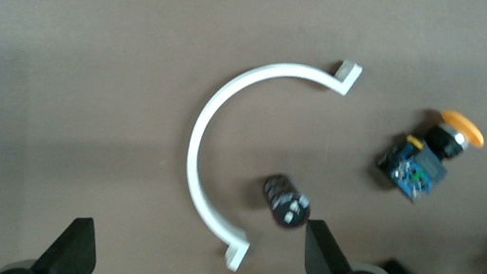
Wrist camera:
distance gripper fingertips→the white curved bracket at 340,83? 178 mm
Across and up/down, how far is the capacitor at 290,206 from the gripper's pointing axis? right 61 mm; down 27 mm
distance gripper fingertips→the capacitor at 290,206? 130 mm
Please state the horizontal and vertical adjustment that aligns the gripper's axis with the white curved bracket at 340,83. right 102 mm; up 66 mm
